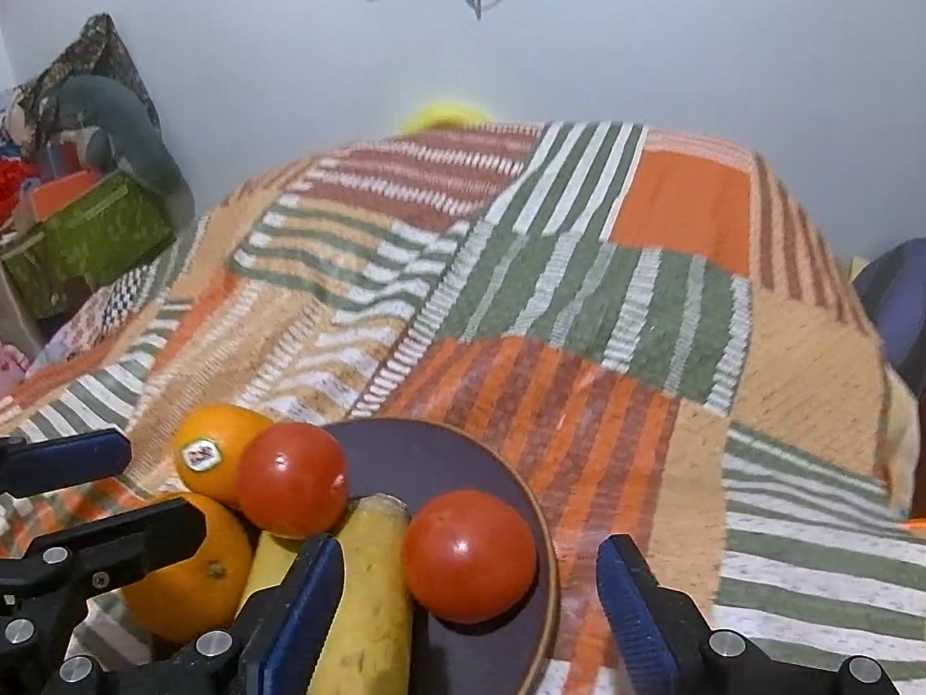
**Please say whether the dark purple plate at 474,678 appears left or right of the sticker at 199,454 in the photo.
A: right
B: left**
A: right

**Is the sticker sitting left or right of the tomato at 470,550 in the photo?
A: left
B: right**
A: left

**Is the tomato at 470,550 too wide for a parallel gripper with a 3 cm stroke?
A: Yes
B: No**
A: Yes

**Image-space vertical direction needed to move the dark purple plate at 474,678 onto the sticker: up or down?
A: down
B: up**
B: up

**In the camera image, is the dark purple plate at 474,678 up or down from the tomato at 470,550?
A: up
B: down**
B: down

